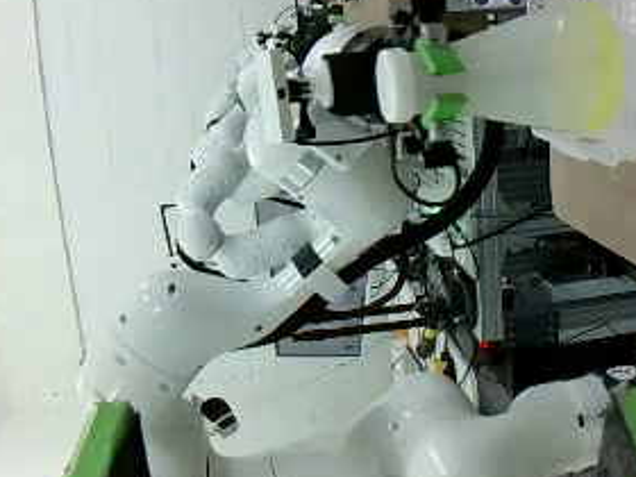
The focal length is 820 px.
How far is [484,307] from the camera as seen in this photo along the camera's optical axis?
204.1 centimetres

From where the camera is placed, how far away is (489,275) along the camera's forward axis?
6.615 ft

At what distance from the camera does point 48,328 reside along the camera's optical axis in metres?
5.000

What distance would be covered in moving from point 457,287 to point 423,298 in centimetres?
27.2

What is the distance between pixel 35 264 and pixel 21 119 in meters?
0.896

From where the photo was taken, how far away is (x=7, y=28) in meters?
4.510

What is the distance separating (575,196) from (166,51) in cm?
400.2

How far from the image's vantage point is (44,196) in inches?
188.35

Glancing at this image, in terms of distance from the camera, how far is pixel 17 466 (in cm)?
462.7

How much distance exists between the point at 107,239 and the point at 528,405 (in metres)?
4.267

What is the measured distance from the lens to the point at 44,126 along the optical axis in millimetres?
4677

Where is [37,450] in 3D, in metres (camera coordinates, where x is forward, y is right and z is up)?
(4.778, -1.725, -1.316)

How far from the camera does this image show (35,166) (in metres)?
4.731

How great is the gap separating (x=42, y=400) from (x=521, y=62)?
5.092 m

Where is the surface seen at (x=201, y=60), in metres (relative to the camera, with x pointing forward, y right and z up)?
(4.687, -0.683, 1.032)

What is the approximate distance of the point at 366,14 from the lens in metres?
2.217

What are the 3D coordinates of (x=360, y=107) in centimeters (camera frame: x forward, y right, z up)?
(66.0, 3.4, 10.5)
